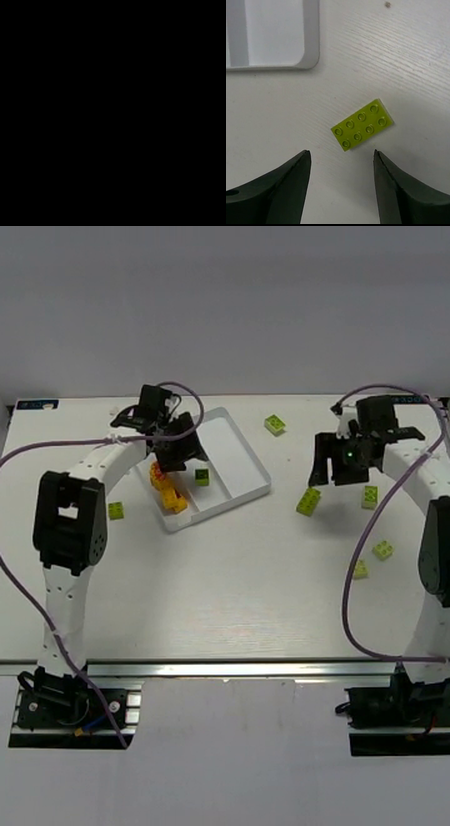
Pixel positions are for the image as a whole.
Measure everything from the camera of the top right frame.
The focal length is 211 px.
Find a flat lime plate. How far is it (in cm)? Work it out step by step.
Location: (362, 125)
Edges: (338, 140), (386, 110)
Size in the image = √((386 − 338)² + (140 − 110)²) = 57 px
True size ≈ 6.4 cm
Depth = focal length × true size / size in the image = 211 × 6.4 / 57 = 23.7 cm
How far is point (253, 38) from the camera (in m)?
0.269
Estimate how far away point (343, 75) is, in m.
0.246
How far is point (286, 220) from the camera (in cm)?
9.5
